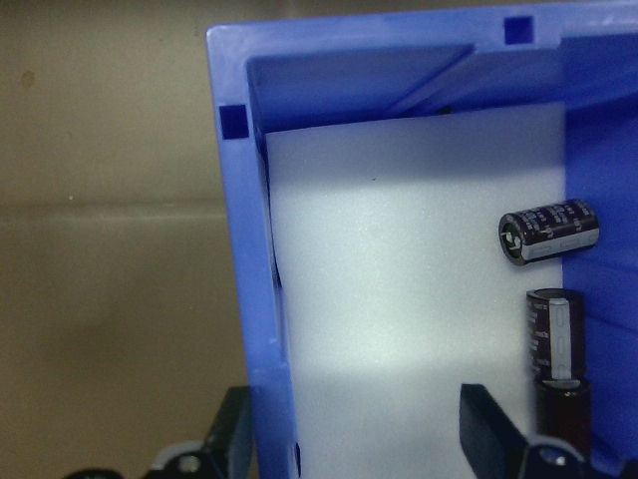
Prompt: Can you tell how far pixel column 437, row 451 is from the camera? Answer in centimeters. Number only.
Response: 27.7

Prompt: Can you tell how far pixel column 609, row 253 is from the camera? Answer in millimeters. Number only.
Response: 244

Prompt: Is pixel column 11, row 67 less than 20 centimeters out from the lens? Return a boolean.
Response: false

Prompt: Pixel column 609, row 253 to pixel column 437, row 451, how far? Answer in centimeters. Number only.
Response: 15.0

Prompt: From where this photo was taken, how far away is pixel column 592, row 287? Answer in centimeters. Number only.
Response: 25.7

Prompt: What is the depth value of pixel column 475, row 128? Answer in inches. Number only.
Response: 10.2

